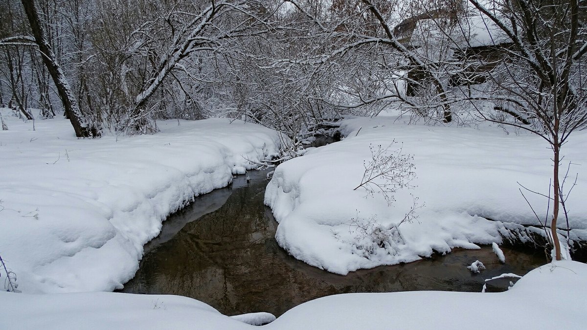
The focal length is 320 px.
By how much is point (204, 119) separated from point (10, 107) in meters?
14.7

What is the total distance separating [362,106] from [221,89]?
738 cm

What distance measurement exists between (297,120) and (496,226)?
8848 millimetres

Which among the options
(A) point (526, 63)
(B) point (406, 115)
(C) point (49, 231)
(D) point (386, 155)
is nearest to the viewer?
(C) point (49, 231)

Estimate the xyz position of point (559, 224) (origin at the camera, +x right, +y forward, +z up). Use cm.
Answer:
(380, 458, -85)

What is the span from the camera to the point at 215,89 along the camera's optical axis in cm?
1588

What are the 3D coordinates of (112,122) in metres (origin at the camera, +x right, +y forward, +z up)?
(-5.95, 10.51, 1.40)

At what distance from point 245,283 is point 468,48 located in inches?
382

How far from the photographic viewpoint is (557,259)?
10.0 ft

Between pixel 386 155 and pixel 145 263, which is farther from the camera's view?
pixel 386 155

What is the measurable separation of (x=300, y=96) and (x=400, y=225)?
22.3 ft

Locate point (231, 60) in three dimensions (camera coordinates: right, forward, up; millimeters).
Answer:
(-2693, 13828, 4520)

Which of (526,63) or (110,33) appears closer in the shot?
(526,63)

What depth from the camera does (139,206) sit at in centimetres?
583

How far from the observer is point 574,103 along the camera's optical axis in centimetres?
626

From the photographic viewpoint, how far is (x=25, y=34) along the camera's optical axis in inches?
597

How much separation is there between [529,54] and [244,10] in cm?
842

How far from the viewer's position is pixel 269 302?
13.6 ft

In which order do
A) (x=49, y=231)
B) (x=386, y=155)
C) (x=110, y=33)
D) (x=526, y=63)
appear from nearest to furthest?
(x=49, y=231) < (x=386, y=155) < (x=526, y=63) < (x=110, y=33)

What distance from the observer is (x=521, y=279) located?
9.46 feet

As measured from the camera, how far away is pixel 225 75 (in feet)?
46.2

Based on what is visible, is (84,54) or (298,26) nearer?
(298,26)

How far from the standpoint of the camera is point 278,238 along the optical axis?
561 centimetres
